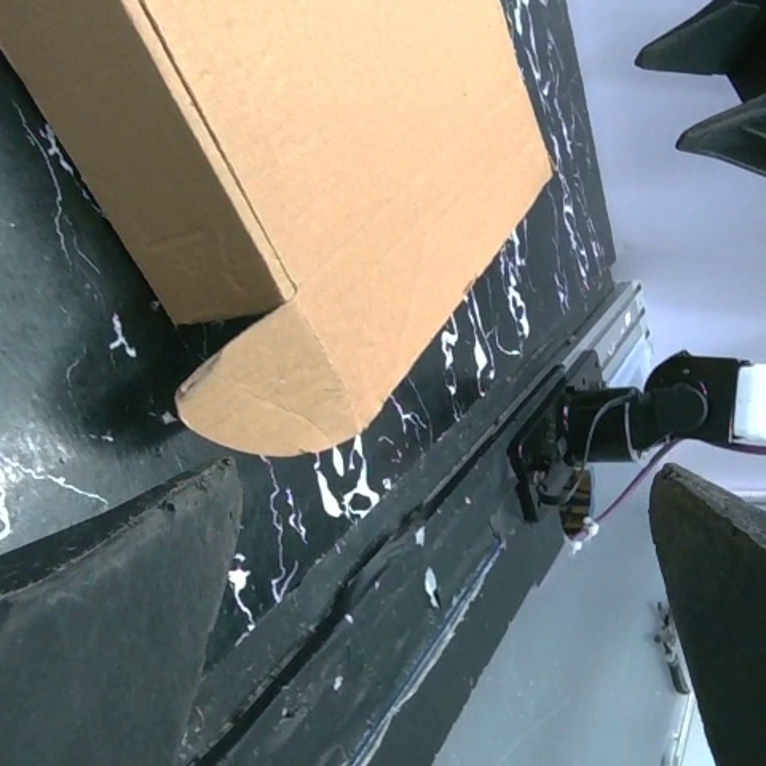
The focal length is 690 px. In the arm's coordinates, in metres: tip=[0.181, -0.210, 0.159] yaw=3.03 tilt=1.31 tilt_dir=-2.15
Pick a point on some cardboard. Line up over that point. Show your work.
Cardboard: pixel (299, 136)
Where the gripper would land: (54, 480)
Offset right in the image ≈ 0.037 m
Offset up in the image ≈ 0.120 m
Image right, in the arm's axes = (cos(yaw), sin(yaw)) = (cos(3.03), sin(3.03)) = (-0.994, 0.111)
Image up, in the arm's axes = (-sin(yaw), cos(yaw)) = (-0.111, -0.994)
Move = offset right × image right + offset up × image up = 0.037 × (-0.994, 0.111) + 0.120 × (-0.111, -0.994) = (-0.050, -0.115) m
New position = tip + move = (0.181, -0.210) + (-0.050, -0.115) = (0.131, -0.325) m
Distance to move = √((-0.050)² + (-0.115)²) = 0.125 m
Lined up to begin with (within 0.02 m)? 0.125 ≥ 0.02, so no
